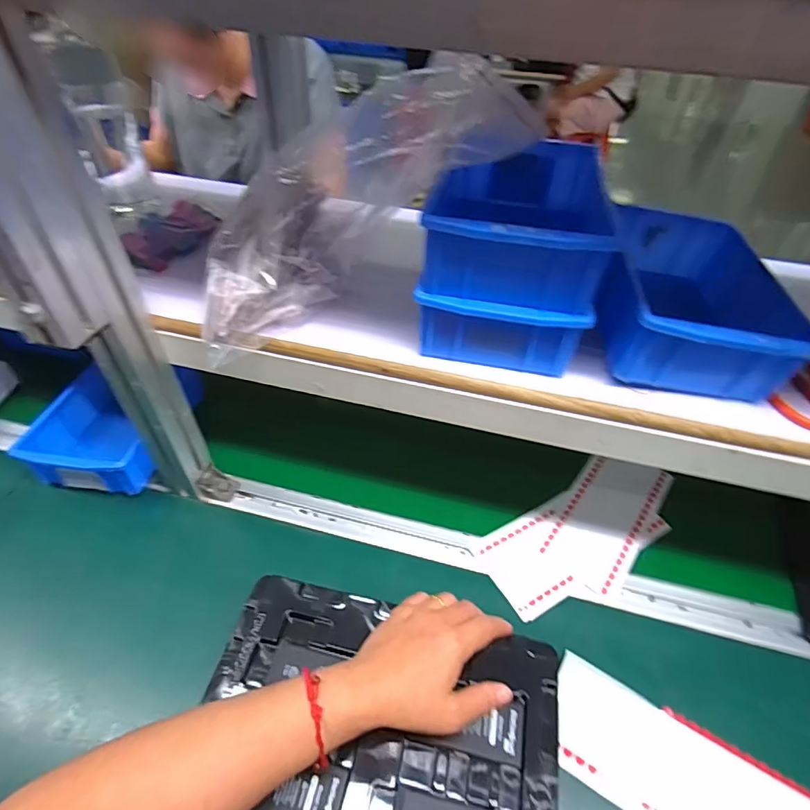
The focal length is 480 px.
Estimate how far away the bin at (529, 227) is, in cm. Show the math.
Edges: (423, 227), (617, 228)
Physical size ≈ 15.7 cm
Size in the image = √((617 - 423)² + (228 - 227)²) = 194 px
Depth = focal length · physical size / size in the image = 480 · 15.7 / 194 = 38.8 cm
